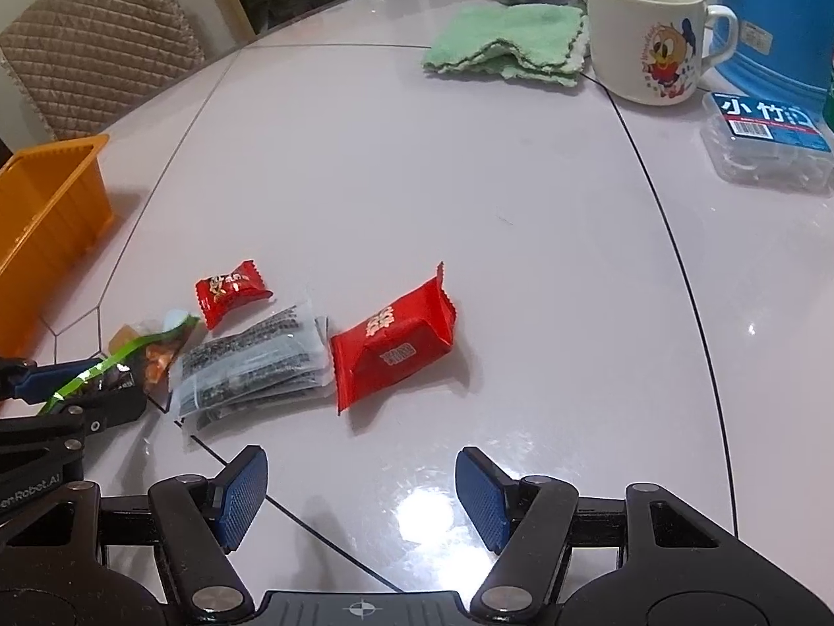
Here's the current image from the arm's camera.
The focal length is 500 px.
| real distance the seaweed pack at (x=252, y=367) to the red packet at (x=396, y=340) | 3 inches |
| distance between the green cloth at (x=507, y=39) and the small red candy at (x=230, y=291) | 10 inches |
| the seaweed pack at (x=252, y=367) camera depth | 9 inches |
